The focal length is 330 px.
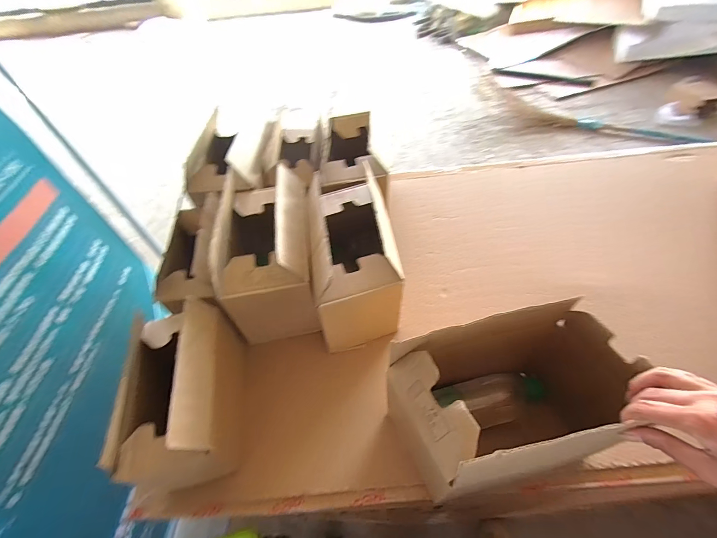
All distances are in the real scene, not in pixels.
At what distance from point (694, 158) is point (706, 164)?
1.04 inches

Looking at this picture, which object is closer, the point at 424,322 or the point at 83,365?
the point at 424,322

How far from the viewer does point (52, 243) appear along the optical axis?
63.3 centimetres

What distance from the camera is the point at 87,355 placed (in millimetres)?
701

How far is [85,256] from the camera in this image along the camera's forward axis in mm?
703

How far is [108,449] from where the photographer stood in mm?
329

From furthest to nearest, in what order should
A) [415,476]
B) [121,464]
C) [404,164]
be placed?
[404,164] → [415,476] → [121,464]

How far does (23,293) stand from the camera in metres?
0.579

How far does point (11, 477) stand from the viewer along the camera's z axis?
55.4cm

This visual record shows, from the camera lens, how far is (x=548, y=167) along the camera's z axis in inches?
32.58

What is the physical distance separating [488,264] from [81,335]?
0.862 metres

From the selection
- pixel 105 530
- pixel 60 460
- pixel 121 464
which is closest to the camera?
pixel 121 464

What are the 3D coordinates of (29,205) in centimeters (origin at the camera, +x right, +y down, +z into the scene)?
(-60.1, -11.6, 59.5)

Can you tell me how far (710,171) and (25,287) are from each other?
1432 mm

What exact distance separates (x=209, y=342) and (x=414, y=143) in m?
2.015

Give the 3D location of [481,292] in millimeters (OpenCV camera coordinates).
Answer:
(237, 45, 630)

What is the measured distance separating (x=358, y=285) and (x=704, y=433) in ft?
1.174

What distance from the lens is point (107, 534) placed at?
29.44 inches

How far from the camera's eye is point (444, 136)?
221.8 centimetres

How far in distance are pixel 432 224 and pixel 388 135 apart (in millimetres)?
1583

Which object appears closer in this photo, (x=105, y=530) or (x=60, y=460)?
(x=60, y=460)

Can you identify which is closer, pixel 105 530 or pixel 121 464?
pixel 121 464

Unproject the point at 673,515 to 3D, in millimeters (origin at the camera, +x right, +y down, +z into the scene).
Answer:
(959, 750, 993)
